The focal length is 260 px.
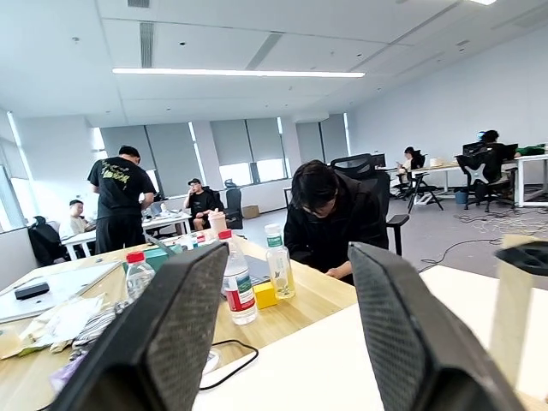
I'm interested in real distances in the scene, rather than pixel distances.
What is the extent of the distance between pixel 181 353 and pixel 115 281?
1.24 meters

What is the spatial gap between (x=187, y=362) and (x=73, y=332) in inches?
30.58

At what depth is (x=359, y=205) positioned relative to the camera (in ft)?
3.92

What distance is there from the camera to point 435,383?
0.163ft

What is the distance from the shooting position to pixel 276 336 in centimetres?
54.0

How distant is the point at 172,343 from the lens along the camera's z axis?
0.06 metres

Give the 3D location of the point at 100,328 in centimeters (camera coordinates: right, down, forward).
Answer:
(-42.1, 23.5, 60.0)

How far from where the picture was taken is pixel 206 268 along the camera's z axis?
0.261 ft

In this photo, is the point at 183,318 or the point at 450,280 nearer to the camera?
the point at 183,318

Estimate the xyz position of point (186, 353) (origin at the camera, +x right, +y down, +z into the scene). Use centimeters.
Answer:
(-2.5, 3.3, 6.7)

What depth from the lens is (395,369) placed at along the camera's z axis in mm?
65

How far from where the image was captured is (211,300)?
0.270 feet

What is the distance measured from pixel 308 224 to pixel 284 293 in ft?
2.12

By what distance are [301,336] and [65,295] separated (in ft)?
3.27

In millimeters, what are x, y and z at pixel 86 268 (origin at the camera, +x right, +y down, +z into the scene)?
(-1022, 218, 1355)

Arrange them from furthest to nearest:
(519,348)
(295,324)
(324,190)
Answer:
(324,190) > (295,324) > (519,348)

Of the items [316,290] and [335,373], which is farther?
[316,290]

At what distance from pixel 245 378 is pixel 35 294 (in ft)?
3.71

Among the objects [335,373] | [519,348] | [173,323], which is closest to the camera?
[173,323]

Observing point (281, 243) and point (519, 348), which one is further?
point (281, 243)

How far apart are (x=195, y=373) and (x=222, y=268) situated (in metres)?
0.03

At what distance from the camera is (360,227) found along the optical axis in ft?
3.97

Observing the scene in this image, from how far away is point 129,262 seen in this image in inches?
20.05
